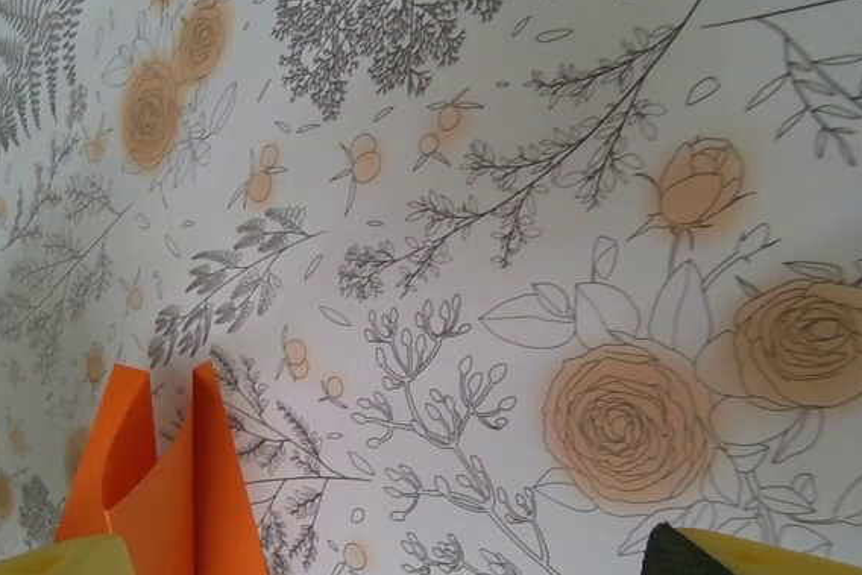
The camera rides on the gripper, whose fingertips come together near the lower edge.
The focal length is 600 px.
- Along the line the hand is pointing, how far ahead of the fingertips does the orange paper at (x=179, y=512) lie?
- 99 mm
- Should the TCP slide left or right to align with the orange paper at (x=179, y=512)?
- left
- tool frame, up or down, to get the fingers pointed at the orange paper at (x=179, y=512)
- down
